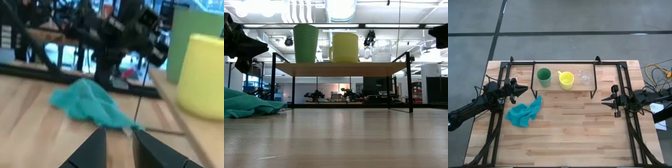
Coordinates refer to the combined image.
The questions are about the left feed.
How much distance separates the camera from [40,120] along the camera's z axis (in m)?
0.522

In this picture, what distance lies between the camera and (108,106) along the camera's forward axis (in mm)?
576

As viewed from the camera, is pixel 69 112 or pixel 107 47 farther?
pixel 107 47

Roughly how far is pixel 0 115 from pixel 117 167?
11.05 inches

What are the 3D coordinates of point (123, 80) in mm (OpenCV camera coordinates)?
(40, -12, 840)

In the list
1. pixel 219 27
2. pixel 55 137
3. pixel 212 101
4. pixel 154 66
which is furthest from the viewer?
pixel 154 66

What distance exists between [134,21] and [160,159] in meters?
0.554

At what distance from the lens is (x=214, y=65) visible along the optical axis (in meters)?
0.274

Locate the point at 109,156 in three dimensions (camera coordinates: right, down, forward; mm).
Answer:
(-4, 134, 438)

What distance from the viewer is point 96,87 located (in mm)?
682

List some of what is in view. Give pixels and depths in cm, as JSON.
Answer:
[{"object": "yellow mug", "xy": [215, 73], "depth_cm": 27.6}]

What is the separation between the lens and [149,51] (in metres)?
0.582

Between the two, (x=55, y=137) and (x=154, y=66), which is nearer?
(x=55, y=137)

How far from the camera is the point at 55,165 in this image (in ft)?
1.269

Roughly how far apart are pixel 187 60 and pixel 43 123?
1.099ft

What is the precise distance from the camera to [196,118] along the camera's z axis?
0.291 m

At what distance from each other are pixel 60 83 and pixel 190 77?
0.536m

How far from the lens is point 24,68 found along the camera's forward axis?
796 millimetres
